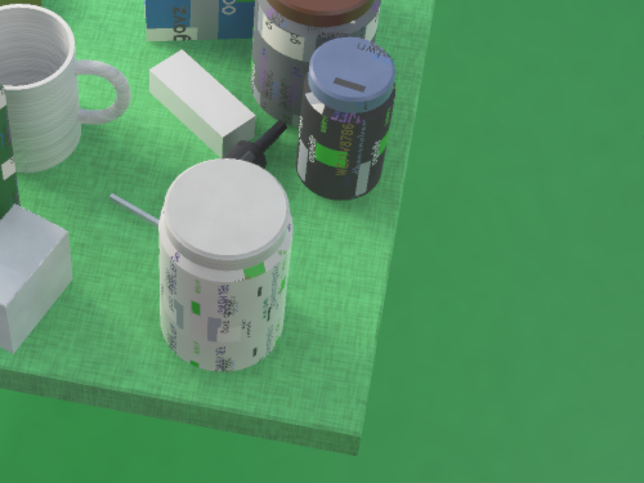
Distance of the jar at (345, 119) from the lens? 100.0 cm.
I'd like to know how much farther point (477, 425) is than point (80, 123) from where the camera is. 67.2 cm.
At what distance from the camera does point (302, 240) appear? 105.5 cm.
